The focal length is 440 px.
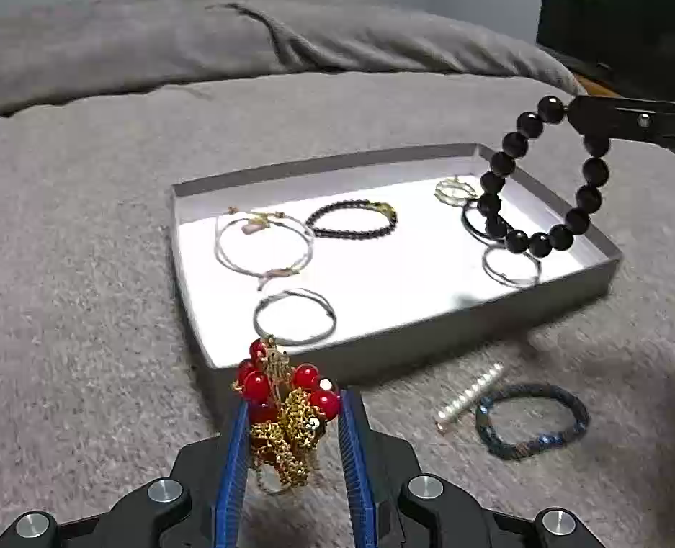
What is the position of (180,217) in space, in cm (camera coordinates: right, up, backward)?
(-12.1, 4.5, -32.7)

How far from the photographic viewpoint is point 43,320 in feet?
0.78

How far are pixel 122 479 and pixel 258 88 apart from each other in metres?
0.60

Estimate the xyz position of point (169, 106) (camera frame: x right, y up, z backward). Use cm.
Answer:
(-22.9, 23.6, -55.7)

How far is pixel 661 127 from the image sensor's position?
0.14 m

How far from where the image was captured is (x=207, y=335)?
0.799 feet

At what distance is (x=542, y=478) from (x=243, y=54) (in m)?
0.72

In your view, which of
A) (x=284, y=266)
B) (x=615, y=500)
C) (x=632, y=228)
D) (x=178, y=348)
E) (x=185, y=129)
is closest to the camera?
(x=615, y=500)

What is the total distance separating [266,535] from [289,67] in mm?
717

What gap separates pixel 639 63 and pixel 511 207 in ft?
4.49

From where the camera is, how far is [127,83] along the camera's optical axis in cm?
60.8

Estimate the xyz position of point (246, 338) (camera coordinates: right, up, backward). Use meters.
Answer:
(-0.051, -0.036, -0.244)

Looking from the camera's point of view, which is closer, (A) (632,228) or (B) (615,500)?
(B) (615,500)

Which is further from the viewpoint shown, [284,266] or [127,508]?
[284,266]

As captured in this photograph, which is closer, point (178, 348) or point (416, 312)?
point (178, 348)

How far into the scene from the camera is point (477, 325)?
237 millimetres

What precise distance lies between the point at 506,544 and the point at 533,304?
8.05 inches

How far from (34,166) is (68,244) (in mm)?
196

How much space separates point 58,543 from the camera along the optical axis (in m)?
0.06

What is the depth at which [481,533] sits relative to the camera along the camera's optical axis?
6.6cm

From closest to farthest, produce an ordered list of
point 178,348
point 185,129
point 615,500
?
point 615,500 < point 178,348 < point 185,129

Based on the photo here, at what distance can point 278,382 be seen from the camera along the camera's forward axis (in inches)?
4.73

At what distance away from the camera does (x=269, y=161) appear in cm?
42.4
